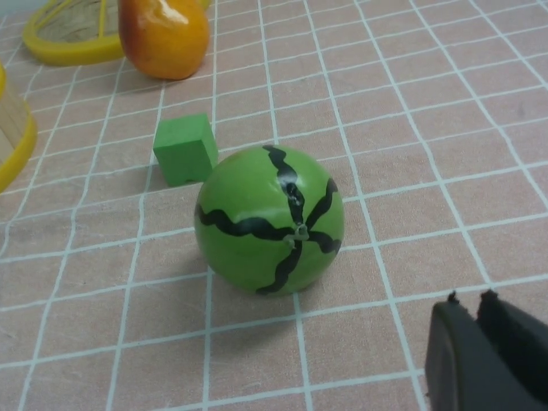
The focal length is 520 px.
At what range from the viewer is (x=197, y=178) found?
1.178 ft

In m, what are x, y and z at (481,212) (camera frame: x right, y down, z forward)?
(0.116, 0.004, 0.293)

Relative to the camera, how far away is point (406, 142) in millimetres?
350

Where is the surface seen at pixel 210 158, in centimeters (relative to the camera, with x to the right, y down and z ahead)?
(-4.3, -3.2, 35.4)

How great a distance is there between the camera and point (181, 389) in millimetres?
248

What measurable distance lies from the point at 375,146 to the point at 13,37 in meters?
0.50

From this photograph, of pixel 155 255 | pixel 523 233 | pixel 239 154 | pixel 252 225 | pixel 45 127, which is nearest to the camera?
pixel 252 225

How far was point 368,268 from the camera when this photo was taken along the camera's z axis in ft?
0.92

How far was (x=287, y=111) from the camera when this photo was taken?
0.40 m

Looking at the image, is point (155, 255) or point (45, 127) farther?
point (45, 127)

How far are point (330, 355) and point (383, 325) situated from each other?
0.03 metres

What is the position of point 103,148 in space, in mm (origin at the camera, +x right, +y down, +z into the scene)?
(-137, -46, 417)

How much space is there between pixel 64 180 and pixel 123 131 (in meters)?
0.07

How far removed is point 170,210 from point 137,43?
178mm

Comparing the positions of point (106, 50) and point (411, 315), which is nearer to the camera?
point (411, 315)

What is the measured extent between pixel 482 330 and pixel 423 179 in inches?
9.20

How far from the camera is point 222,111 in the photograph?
42.3cm

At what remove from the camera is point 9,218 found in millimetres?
372

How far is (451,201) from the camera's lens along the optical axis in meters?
0.30

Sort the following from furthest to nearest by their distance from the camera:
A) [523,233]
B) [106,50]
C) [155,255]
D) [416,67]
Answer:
[106,50] > [416,67] > [155,255] > [523,233]

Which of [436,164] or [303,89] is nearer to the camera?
[436,164]

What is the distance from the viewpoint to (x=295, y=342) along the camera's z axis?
0.26 m

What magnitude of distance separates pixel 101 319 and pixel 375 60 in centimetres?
29.4
